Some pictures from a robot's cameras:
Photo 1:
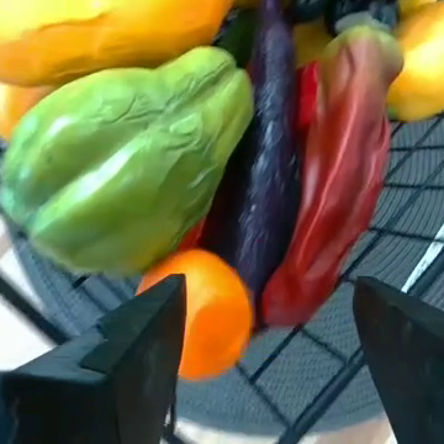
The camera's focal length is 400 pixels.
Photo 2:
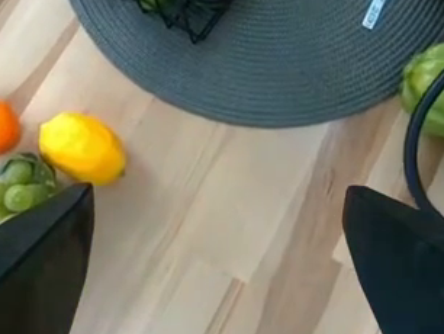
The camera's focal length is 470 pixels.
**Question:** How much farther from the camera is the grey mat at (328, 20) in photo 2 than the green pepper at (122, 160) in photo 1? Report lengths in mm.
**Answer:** 281 mm

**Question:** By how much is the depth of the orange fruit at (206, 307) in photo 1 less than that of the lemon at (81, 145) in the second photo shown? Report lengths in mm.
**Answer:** 202 mm

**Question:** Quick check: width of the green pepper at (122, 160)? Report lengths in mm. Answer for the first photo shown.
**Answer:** 59 mm

